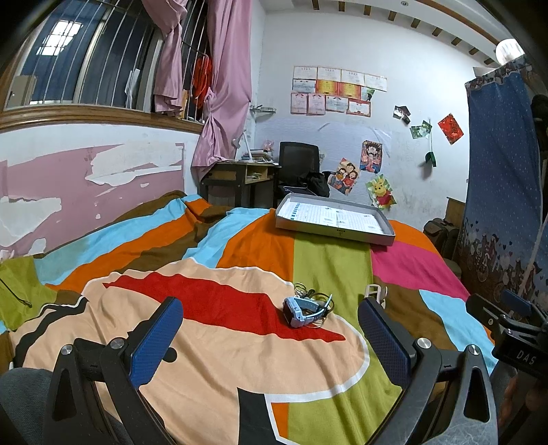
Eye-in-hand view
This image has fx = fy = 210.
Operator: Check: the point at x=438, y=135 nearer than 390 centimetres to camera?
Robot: Yes.
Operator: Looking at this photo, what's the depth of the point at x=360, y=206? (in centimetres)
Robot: 73.8 centimetres.
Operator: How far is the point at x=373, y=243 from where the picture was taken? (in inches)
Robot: 21.1 inches.
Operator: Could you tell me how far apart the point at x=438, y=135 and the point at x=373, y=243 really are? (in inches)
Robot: 97.7 inches.
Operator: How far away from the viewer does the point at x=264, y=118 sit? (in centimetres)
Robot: 229.1 centimetres.
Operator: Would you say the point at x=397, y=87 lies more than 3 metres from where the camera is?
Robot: No.
